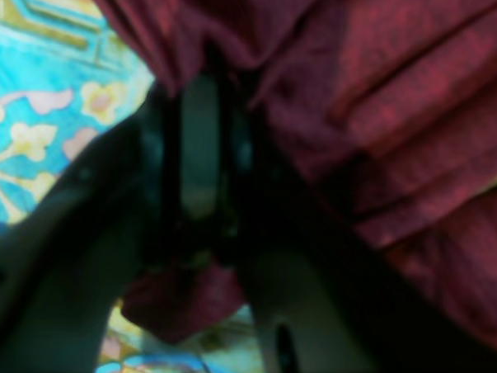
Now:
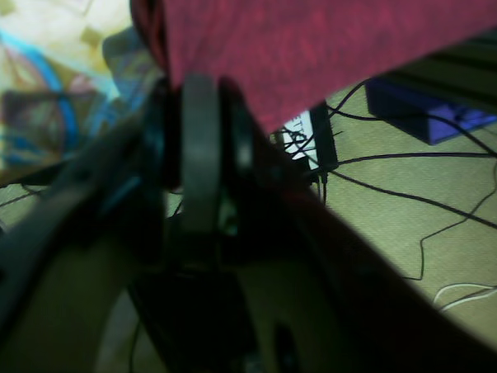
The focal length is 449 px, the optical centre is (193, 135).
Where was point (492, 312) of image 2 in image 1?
out of view
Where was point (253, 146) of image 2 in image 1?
on the gripper
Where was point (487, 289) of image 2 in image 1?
out of view
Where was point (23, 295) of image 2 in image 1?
on the gripper
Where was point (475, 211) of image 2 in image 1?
out of view
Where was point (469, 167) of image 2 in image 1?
out of view
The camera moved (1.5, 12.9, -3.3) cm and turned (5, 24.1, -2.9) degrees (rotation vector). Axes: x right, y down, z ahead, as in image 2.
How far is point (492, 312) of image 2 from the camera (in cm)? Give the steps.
In image 1: out of view, so can't triangulate
Estimated depth ~ 124.9 cm
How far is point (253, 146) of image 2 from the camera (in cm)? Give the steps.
In image 1: it moves with the camera, so can't triangulate
Estimated depth ~ 9.1 cm
